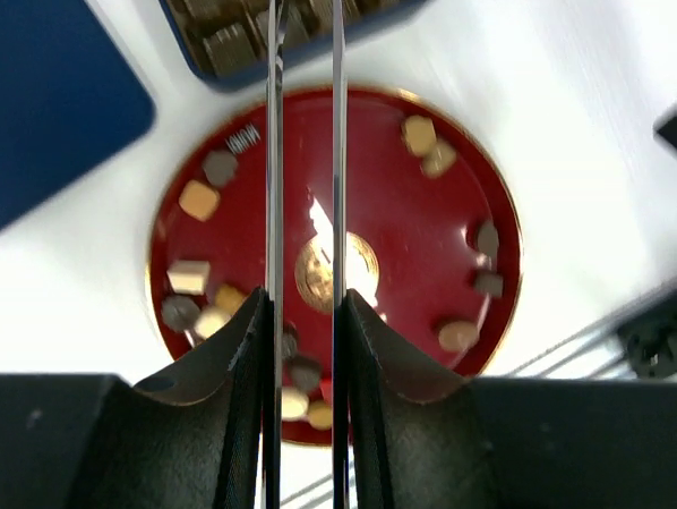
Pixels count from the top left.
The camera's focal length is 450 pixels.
Which is the closer of the lid @ (49, 100) and the red plate @ (417, 220) to the gripper's fingertips?
The red plate.
Which vertical direction in the image is the lid @ (49, 100) from the gold emblem @ (313, 268)? Answer up or down.
Up.
Which way along the image's horizontal axis does the red plate @ (417, 220) need to go to meet the gold emblem @ (313, 268)? Reply with left or right.
Left.
